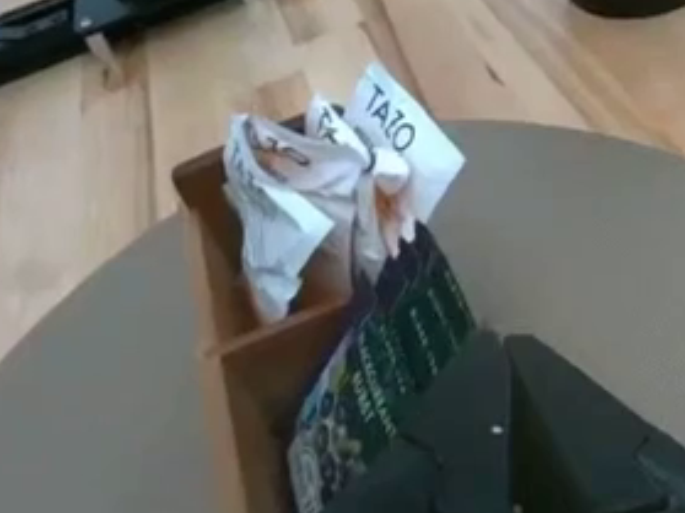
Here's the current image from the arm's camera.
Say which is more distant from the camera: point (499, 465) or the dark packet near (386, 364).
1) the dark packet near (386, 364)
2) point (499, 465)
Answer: 1
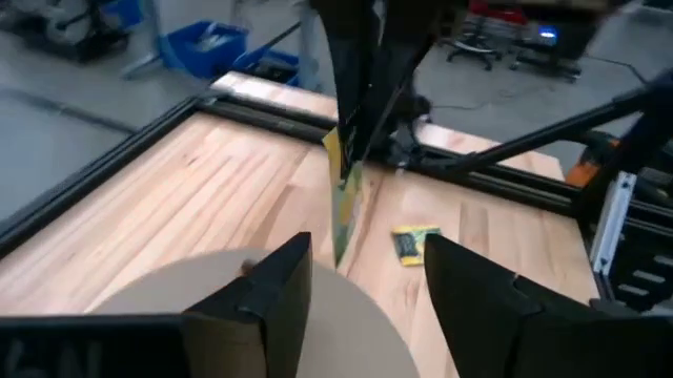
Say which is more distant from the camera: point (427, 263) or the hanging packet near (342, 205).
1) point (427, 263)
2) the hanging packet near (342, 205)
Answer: 2
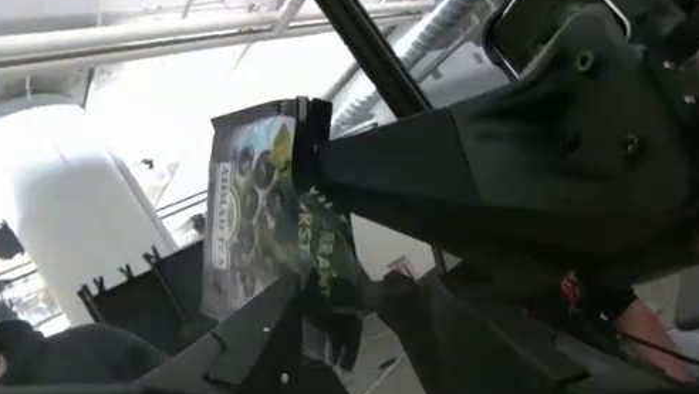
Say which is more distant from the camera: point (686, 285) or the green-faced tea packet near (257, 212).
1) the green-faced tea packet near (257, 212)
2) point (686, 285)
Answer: 2
